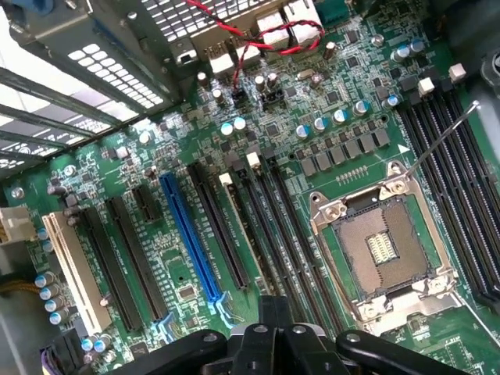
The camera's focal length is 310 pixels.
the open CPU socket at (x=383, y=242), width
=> 7.7 centimetres
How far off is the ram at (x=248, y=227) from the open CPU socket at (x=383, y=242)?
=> 9.2 centimetres
